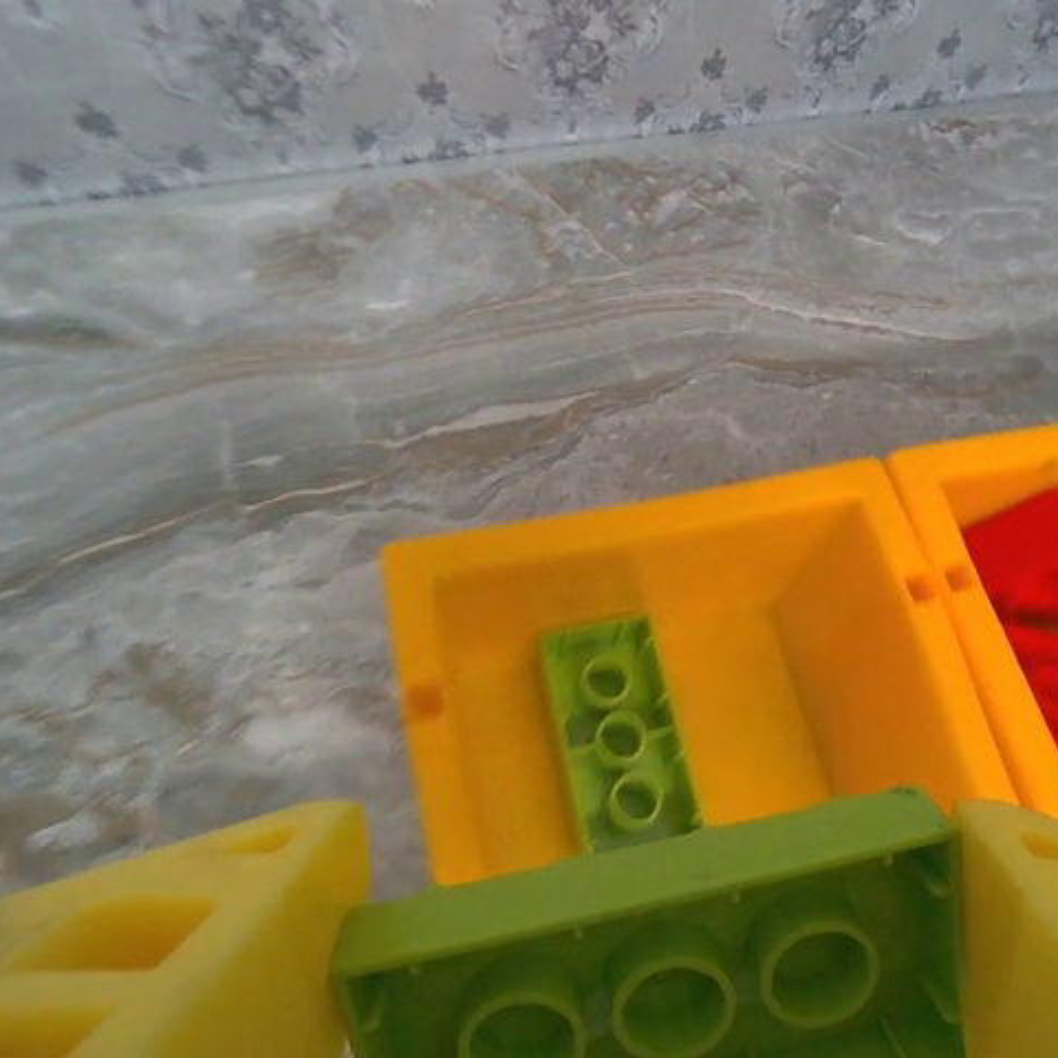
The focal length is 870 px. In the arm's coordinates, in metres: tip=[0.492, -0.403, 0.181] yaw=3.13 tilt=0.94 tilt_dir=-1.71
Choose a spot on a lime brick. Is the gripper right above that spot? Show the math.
Lime brick: at (653, 979)
Spot straight below the gripper: (653, 855)
Error right in the picture ≈ 0.000 m
Error up in the picture ≈ -0.012 m
Picture right, in the arm's axes = (cos(yaw), sin(yaw)) = (cos(3.13), sin(3.13)) = (-1.000, 0.012)
Picture up, in the arm's axes = (-sin(yaw), cos(yaw)) = (-0.012, -1.000)
Move = error right × picture right + error up × picture up = 0.000 × (-1.000, 0.012) + (-0.012) × (-0.012, -1.000) = (0.000, 0.012) m
Goal = tip + move = (0.492, -0.403) + (0.000, 0.012) = (0.492, -0.391) m
Length of the move = √(0.000² + 0.012²) = 0.012 m
Lined up (within 0.02 m)? 0.012 < 0.02, so yes
